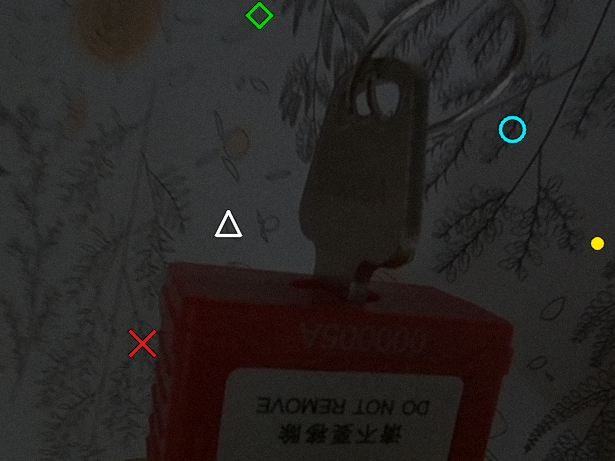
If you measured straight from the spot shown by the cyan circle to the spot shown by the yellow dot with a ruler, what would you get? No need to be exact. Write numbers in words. Three centimetres.
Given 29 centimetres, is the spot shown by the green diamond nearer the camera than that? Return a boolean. True
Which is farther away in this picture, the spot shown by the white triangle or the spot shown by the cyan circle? The spot shown by the white triangle.
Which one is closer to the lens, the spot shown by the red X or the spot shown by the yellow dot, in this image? The spot shown by the yellow dot.
